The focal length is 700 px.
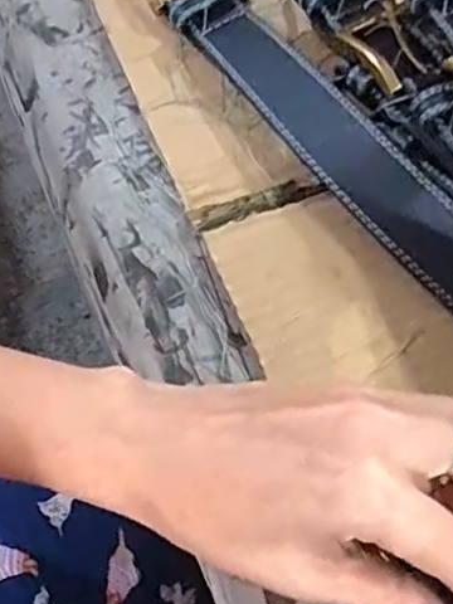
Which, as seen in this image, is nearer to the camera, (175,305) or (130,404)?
(130,404)

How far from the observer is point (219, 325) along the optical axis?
31.9cm

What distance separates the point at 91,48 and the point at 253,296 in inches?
6.79

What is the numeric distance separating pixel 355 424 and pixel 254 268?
12.6 centimetres

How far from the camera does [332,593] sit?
227mm

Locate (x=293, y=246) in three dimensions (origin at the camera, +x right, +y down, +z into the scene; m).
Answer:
(0.031, -0.026, 0.330)

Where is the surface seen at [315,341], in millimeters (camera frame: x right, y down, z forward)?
(38, 18, 308)

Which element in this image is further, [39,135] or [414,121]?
[39,135]

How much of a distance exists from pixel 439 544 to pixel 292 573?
0.05m

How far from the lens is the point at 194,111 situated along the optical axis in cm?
36.2

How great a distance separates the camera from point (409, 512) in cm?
20.0

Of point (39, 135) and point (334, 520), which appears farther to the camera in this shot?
point (39, 135)

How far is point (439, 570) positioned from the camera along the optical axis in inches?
8.28

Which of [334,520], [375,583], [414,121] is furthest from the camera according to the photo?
[414,121]

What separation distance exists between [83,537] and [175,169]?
205mm

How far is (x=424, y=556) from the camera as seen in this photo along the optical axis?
0.21m

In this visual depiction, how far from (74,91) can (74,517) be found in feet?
0.76

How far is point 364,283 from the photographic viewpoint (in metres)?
0.33

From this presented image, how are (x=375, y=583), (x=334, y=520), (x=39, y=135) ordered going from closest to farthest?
(x=334, y=520)
(x=375, y=583)
(x=39, y=135)

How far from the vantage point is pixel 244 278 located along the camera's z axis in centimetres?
31.7

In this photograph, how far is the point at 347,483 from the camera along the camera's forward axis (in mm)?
199

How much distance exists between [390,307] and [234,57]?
153 millimetres

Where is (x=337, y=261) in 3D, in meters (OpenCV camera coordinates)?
(0.051, -0.018, 0.328)
